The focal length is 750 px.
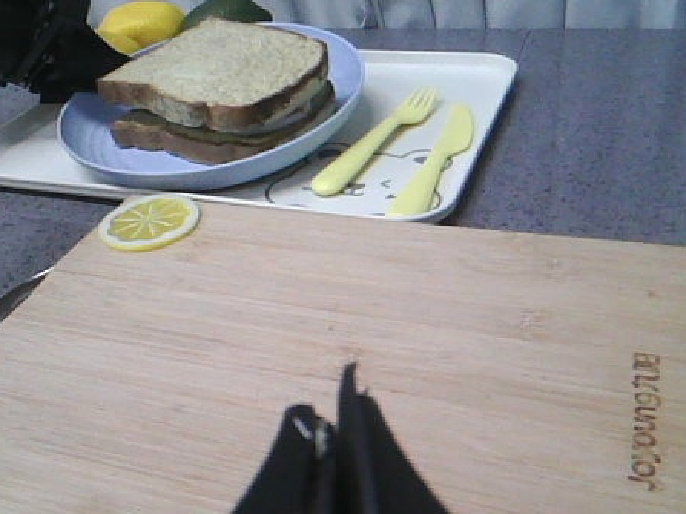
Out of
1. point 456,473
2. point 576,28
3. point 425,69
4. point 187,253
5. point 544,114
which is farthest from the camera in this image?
point 576,28

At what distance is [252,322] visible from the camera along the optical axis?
35.9 cm

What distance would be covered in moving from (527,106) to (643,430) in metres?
0.339

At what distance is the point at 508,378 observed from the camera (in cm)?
31.3

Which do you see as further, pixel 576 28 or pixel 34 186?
pixel 576 28

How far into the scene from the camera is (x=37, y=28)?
1.796 ft

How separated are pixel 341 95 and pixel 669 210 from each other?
0.777ft

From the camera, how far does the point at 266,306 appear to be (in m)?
0.369

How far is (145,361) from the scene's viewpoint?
13.48 inches

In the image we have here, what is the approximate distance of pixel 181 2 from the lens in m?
0.812

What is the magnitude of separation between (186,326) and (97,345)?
42 millimetres

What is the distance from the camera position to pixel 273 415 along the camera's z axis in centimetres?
30.8

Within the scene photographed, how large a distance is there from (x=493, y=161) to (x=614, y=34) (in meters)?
0.262

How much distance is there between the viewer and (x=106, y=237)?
1.412 feet

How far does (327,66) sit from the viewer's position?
0.521m

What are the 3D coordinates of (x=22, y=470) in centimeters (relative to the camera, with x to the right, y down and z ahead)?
(-12.6, 8.4, 29.6)

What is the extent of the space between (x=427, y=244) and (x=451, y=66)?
287 millimetres

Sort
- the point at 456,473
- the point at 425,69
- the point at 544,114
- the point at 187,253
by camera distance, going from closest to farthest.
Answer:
the point at 456,473, the point at 187,253, the point at 544,114, the point at 425,69

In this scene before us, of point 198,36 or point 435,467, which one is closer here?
point 435,467

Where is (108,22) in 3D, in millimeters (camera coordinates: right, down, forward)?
(-207, -207, 663)

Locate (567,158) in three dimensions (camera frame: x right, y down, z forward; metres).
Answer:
(0.147, -0.064, 0.502)

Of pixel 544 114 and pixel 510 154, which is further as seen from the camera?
pixel 544 114

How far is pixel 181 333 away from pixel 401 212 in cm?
15.5
